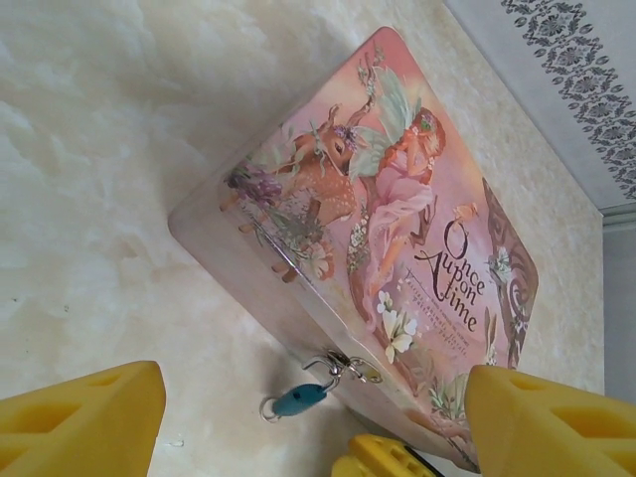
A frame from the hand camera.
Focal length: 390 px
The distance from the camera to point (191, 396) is 223mm.
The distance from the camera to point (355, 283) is 198mm.
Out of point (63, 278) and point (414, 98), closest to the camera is point (63, 278).
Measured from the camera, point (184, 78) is 249mm away.
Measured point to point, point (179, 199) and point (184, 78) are 80mm apart.
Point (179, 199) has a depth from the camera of 236mm.
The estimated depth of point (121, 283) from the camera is 209mm.
